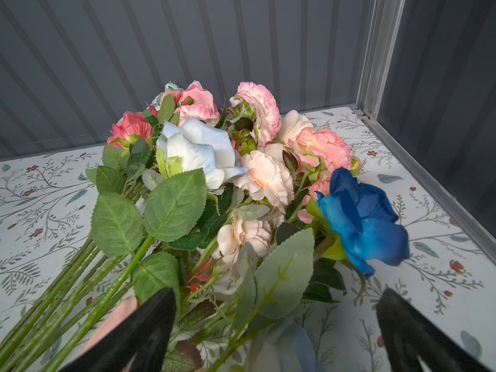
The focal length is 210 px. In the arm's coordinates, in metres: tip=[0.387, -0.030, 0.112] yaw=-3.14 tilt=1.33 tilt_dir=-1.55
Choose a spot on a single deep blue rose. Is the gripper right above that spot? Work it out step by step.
Single deep blue rose: pixel (360, 222)
Where the gripper would land: (279, 338)
Gap right in the picture ≈ 0.054 m
Gap up in the picture ≈ 0.044 m
Picture right, in the arm's axes = (cos(yaw), sin(yaw)) = (cos(-3.14), sin(-3.14)) = (-1.000, -0.002)
Picture up, in the arm's axes = (-sin(yaw), cos(yaw)) = (0.002, -1.000)
Move = gap right * picture right + gap up * picture up = 0.054 * (-1.000, -0.002) + 0.044 * (0.002, -1.000) = (-0.054, -0.044) m
New position = tip + move = (0.387, -0.030) + (-0.054, -0.044) = (0.333, -0.074) m
Distance to move = sqrt((-0.054)^2 + (-0.044)^2) = 0.070 m
Lined up (within 0.02 m)? 0.070 >= 0.02, so no
